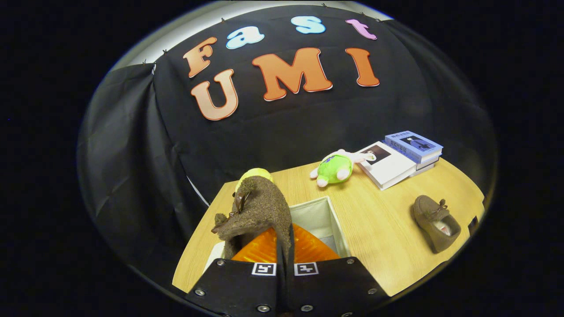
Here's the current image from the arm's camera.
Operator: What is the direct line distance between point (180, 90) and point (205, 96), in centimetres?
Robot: Roughly 25.4cm.
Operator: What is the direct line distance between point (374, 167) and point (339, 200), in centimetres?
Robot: Roughly 20.6cm.
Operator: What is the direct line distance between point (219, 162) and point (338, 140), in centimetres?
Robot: Roughly 74.7cm.
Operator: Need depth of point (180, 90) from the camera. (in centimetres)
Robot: Point (180, 90) sits about 64.1cm away.
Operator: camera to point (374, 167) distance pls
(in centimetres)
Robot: Roughly 47.9cm from the viewpoint.
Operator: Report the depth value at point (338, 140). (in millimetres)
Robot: 762mm or so.
